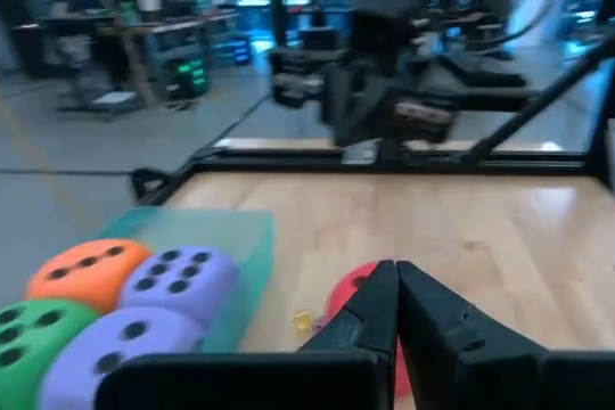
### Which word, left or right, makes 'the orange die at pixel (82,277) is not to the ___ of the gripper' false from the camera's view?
Left

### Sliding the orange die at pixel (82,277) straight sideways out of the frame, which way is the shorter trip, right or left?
Left

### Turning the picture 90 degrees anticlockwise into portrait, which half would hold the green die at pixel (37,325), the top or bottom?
Bottom

